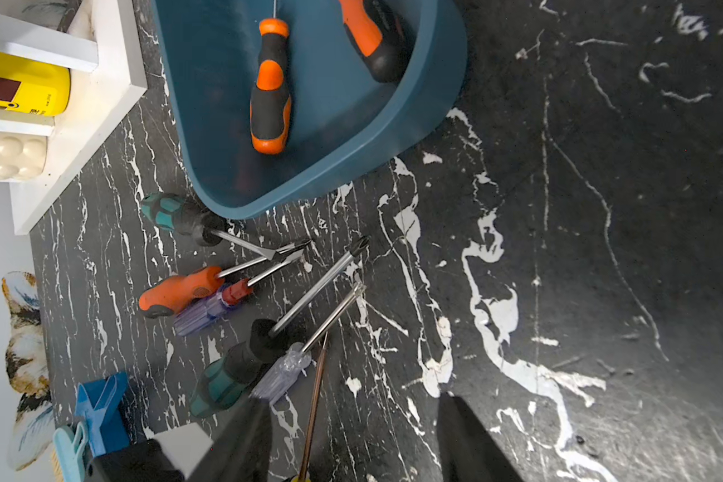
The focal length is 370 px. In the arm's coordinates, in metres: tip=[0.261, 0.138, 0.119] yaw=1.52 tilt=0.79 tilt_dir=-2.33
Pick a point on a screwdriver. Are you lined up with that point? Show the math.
Screwdriver: at (372, 22)
Going straight down, the gripper lands at: (491, 319)
Gap right in the picture ≈ -0.048 m
Gap up in the picture ≈ 0.136 m
Picture right, in the arm's axes = (cos(yaw), sin(yaw)) = (cos(1.52), sin(1.52)) = (0.051, 0.999)
Picture up, in the arm's axes = (-sin(yaw), cos(yaw)) = (-0.999, 0.051)
Move = gap right * picture right + gap up * picture up = -0.048 * (0.051, 0.999) + 0.136 * (-0.999, 0.051) = (-0.138, -0.041) m
Goal = tip + move = (0.261, 0.138) + (-0.138, -0.041) = (0.123, 0.097) m
Distance to move = sqrt((-0.138)^2 + (-0.041)^2) = 0.144 m
Lined up (within 0.02 m)? 0.144 >= 0.02, so no
